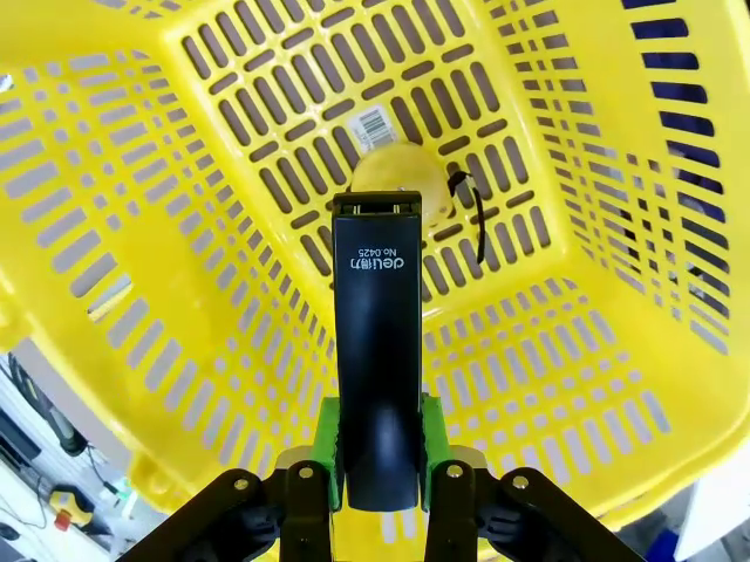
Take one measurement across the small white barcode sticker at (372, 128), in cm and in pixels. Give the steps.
Physical size ≈ 2.4 cm
Edge pixels: (356, 137), (390, 120)
Size in pixels = √((390 − 356)² + (137 − 120)²) = 38 px
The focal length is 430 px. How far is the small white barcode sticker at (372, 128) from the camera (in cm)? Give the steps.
Distance from the camera = focal length × physical size / size in pixels = 430 × 2.4 / 38 = 27.2 cm
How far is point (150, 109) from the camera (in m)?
0.20
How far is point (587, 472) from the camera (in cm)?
18.0
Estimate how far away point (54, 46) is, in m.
0.13
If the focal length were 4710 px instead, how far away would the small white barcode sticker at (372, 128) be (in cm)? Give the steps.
Distance from the camera = focal length × physical size / size in pixels = 4710 × 2.4 / 38 = 297.5 cm
